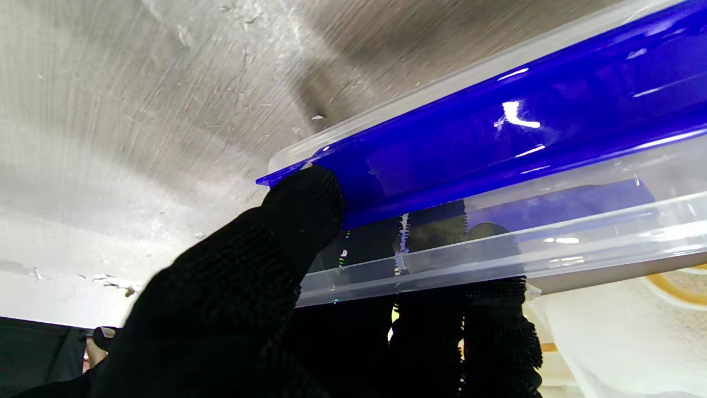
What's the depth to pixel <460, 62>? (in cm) 13.0cm.
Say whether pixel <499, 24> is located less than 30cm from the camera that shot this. Yep.
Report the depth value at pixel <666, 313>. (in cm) 31.8cm.
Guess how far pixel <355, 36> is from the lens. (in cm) 12.3cm.
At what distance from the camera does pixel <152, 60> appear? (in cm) 13.5cm.
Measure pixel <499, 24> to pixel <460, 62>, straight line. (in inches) 0.7in.
